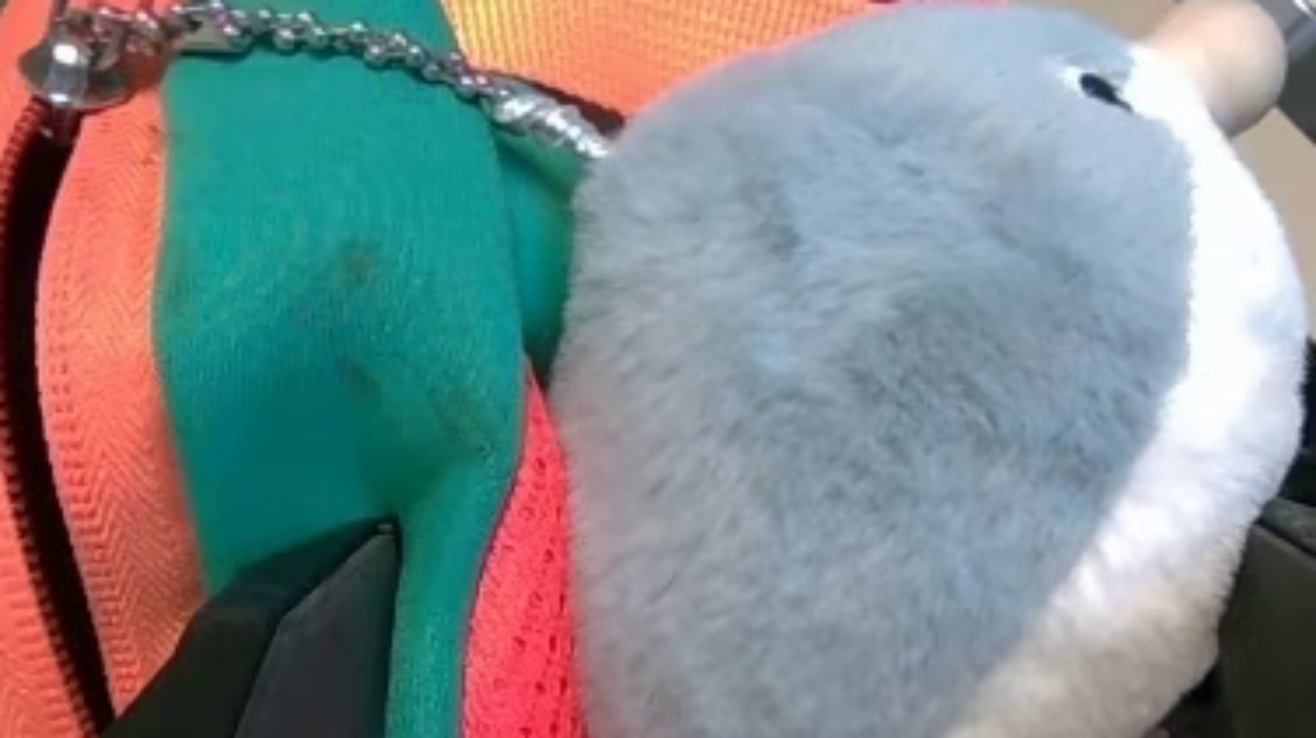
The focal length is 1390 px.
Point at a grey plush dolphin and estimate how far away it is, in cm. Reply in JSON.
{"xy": [929, 442], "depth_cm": 11.2}
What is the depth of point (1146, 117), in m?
0.118
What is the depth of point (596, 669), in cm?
11.8
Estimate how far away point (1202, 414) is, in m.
0.114
